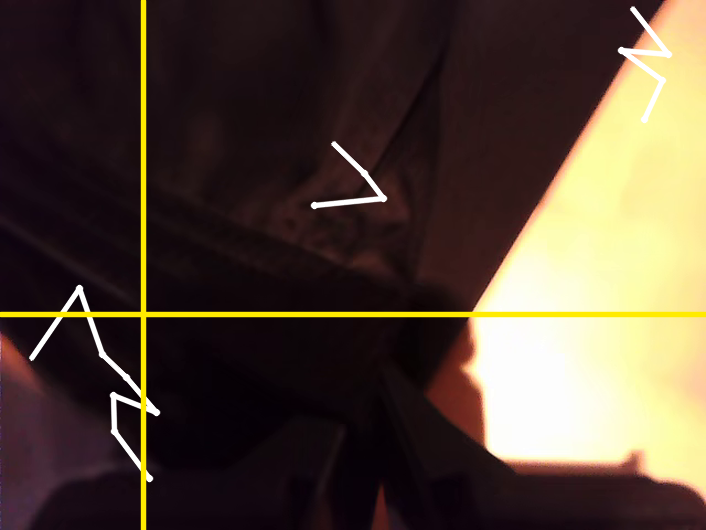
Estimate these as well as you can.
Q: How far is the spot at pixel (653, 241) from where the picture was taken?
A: 0.189 metres
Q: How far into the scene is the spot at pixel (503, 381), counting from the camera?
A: 0.191 metres
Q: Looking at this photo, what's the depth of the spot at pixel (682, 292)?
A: 0.185 metres
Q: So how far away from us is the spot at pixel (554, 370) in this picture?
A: 0.188 metres
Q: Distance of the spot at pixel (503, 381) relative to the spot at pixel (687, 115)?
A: 0.125 metres
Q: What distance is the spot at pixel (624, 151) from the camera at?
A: 0.195 metres
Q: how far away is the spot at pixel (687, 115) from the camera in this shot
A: 0.194 metres
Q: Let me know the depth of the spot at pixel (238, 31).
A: 0.209 metres
